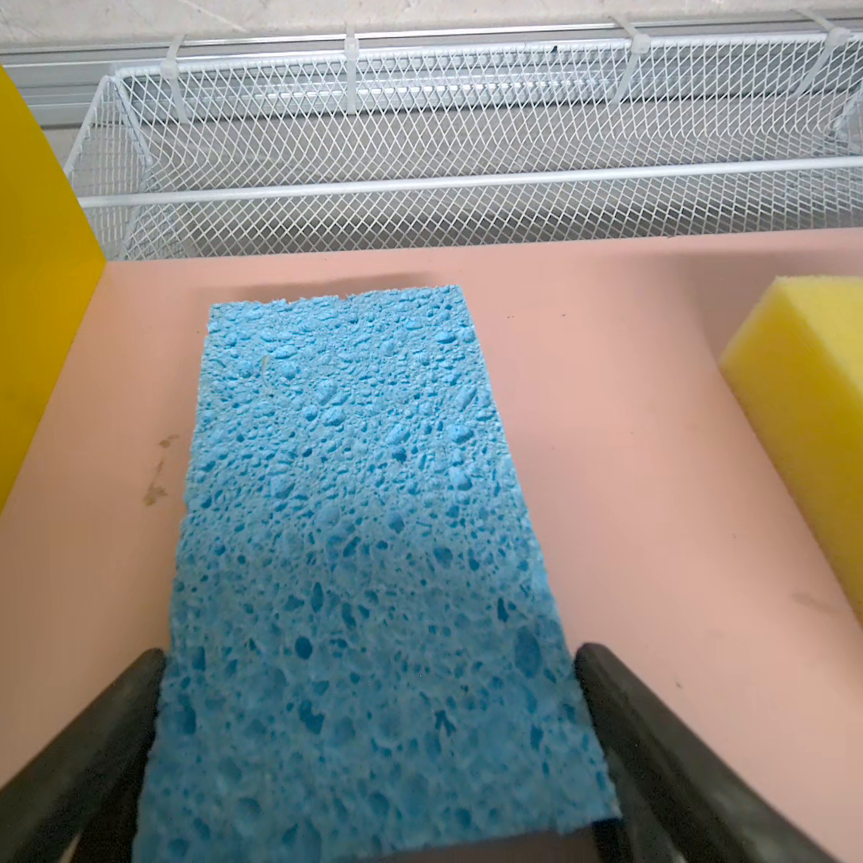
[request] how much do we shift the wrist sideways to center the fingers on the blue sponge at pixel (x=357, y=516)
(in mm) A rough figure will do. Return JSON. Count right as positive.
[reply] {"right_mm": -3}
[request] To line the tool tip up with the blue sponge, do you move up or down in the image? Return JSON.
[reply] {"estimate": "up"}
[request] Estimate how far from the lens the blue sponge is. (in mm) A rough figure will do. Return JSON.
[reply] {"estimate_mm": 102}
